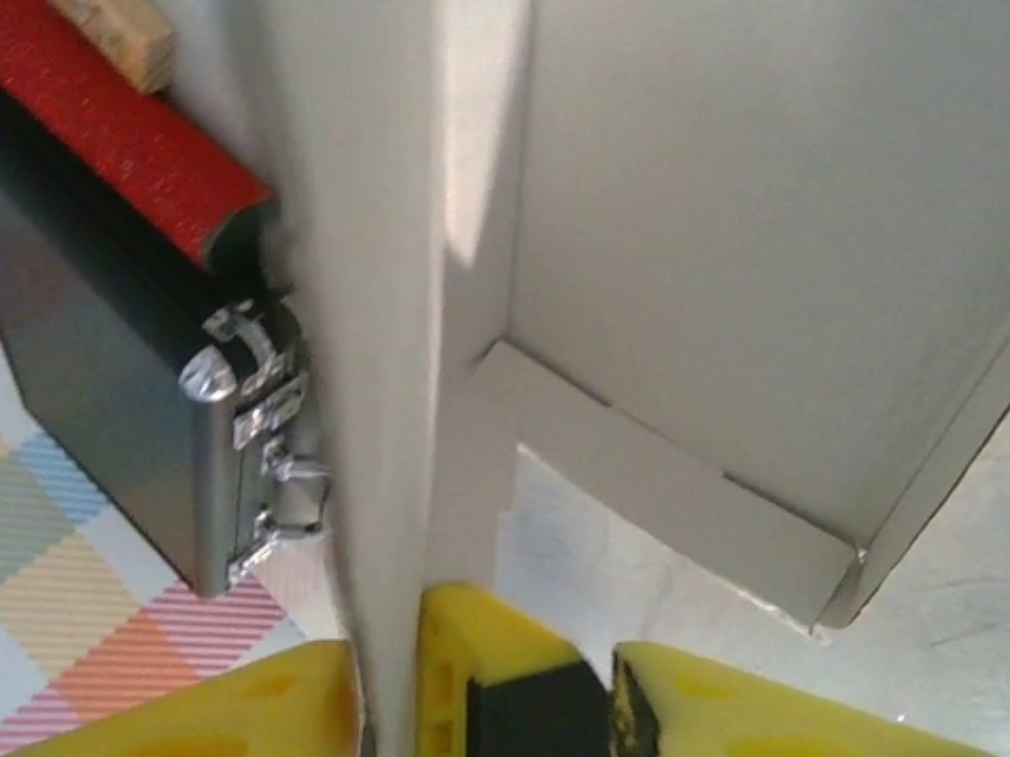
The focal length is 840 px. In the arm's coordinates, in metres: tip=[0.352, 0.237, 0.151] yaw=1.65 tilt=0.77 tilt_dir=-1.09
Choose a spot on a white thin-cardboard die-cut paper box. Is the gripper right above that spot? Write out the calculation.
White thin-cardboard die-cut paper box: pixel (378, 177)
Going straight down, the gripper lands at: (925, 203)
Error right in the picture: about -0.162 m
Error up in the picture: about -0.050 m (as if seen from straight overhead; perspective puts the point's pixel above the landing spot)
Picture right, in the arm's axes = (cos(yaw), sin(yaw)) = (cos(1.65), sin(1.65)) = (-0.079, 0.997)
Picture up, in the arm's axes = (-sin(yaw), cos(yaw)) = (-0.997, -0.079)
Move = error right * picture right + error up * picture up = -0.162 * (-0.079, 0.997) + (-0.050) * (-0.997, -0.079) = (0.063, -0.158) m
Goal = tip + move = (0.352, 0.237) + (0.063, -0.158) = (0.415, 0.079) m
Distance to move = sqrt(0.063^2 + (-0.158)^2) = 0.170 m
Lined up (within 0.02 m)? 0.170 >= 0.02, so no
